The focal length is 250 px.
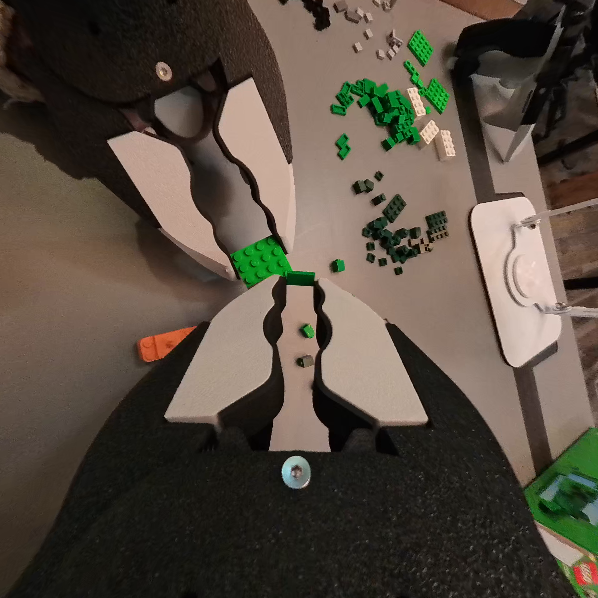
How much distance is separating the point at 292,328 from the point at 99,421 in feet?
0.47

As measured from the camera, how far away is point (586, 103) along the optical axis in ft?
7.54

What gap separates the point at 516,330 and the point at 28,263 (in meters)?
0.51

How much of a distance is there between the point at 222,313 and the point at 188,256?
0.11 meters

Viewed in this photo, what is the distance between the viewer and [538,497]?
310 millimetres

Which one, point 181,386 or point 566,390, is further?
point 566,390

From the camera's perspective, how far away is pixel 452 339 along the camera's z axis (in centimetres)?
29.8

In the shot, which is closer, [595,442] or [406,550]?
[406,550]

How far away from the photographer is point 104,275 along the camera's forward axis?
0.539 ft

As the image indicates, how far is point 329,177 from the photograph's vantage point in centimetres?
24.5

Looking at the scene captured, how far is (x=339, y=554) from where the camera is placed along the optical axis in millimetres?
40

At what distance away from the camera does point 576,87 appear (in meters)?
2.23

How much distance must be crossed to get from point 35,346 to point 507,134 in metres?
0.60

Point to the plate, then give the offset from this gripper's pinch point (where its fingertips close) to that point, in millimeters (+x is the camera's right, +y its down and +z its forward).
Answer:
[260,260], offset (-25, -15, 21)

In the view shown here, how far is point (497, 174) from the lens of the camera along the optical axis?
14.43 inches

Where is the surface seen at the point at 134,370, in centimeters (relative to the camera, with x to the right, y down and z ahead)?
(-10.9, 4.7, 16.7)

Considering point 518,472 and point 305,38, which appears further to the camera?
point 518,472

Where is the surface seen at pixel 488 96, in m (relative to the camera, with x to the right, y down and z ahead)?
(0.282, -0.302, 0.374)
